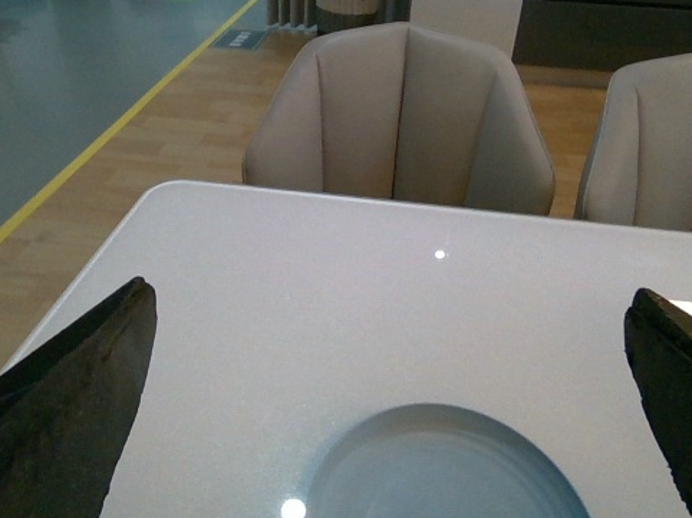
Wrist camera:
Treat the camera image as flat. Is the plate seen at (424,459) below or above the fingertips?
below
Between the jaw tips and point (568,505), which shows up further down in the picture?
point (568,505)
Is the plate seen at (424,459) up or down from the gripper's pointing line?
down
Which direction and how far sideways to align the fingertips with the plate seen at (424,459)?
6.2 cm to the right
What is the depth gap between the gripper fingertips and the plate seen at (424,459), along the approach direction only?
about 20.2 cm
